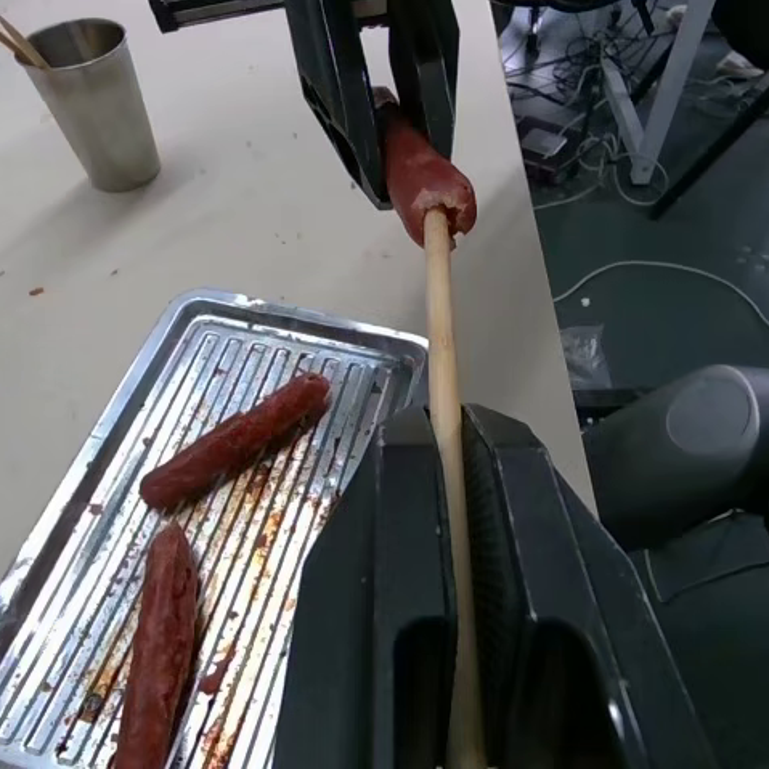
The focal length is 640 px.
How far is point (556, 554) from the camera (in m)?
0.063
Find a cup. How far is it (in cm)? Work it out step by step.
Position in the image: (97, 98)
Endpoints: (53, 118), (139, 94)
Size in pixels = √((139 - 53)² + (118 - 94)²) = 89 px
Physical size ≈ 5.1 cm
Distance = focal length · physical size / size in pixels = 640 · 5.1 / 89 = 36.7 cm
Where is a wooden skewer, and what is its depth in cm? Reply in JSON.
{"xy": [443, 342], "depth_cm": 10.4}
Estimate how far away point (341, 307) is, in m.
0.343
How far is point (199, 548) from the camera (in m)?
0.249
